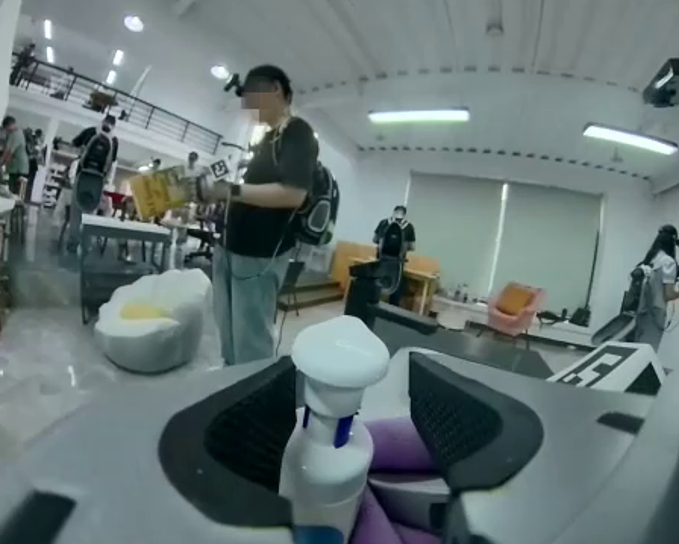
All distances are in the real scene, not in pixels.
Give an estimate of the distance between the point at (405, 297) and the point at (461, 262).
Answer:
127 centimeters.
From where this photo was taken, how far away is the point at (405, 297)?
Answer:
348 centimeters.
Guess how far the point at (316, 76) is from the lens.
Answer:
225 centimeters.
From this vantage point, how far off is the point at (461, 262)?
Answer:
372 centimeters.
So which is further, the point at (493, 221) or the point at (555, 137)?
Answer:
The point at (493, 221).
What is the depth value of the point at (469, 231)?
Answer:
364 centimeters.
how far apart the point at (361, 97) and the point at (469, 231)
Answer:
282 centimeters.
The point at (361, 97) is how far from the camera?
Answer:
229 centimeters.
